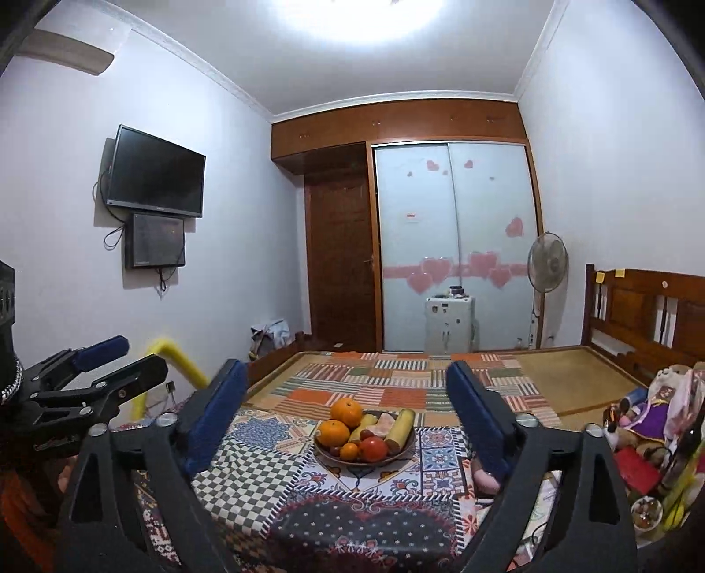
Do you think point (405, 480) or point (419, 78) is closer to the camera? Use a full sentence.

Checking point (405, 480) against point (419, 78), the one with less depth is point (405, 480).

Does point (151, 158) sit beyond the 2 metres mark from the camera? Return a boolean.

false

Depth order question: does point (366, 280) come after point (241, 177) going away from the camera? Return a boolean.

true

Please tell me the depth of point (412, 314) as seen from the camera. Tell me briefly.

The picture puts point (412, 314) at a depth of 2.34 metres.

